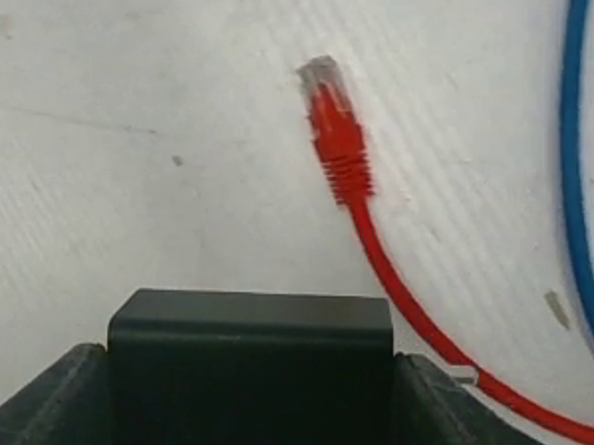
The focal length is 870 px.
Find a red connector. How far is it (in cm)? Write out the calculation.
Pixel: (338, 136)
Edge pixels: (320, 59), (354, 204)
Apparent size = √((354 - 320)² + (204 - 59)²) = 149 px
Actual size ≈ 4.4 cm
Distance from the camera = focal length · actual size / apparent size = 870 · 4.4 / 149 = 25.7 cm
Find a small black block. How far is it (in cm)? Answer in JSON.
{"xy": [251, 374], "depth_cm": 14.2}
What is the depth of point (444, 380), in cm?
12.6
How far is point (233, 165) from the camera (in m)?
0.267
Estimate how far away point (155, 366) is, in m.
0.144
